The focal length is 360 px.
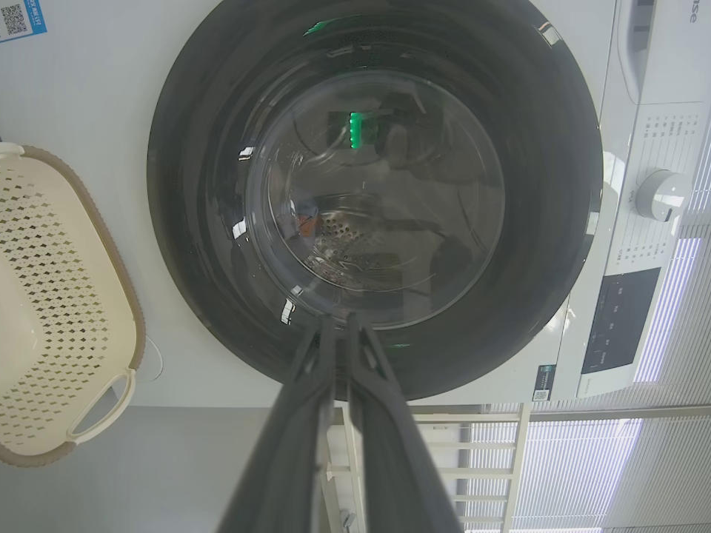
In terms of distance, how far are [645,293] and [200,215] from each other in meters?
0.565

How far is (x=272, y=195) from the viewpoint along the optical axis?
0.448 metres

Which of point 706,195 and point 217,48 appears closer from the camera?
point 217,48

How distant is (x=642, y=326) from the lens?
488mm

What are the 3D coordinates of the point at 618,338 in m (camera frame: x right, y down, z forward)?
(0.363, 0.100, 0.489)

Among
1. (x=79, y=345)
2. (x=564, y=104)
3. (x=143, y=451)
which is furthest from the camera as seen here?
(x=143, y=451)

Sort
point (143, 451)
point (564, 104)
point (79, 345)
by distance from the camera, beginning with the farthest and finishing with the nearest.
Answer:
point (143, 451)
point (79, 345)
point (564, 104)

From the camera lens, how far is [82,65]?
38.9 centimetres

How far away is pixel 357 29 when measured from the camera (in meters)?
0.361

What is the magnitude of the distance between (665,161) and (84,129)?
2.165ft

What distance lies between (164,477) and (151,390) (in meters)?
0.307

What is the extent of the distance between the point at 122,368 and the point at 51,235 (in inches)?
7.27

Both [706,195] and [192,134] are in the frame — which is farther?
[706,195]

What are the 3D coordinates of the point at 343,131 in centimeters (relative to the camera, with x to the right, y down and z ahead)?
(-1.3, -15.5, 42.4)

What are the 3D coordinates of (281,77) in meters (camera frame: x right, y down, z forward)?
(-0.075, -0.195, 0.379)

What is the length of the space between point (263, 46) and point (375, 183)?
0.185m

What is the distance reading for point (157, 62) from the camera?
1.260 feet

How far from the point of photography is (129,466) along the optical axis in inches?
24.39

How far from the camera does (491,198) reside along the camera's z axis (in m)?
0.426

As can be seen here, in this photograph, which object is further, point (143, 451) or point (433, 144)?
point (143, 451)

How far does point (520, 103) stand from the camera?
0.354 meters

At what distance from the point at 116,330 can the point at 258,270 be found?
211mm

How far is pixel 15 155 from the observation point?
1.096 feet
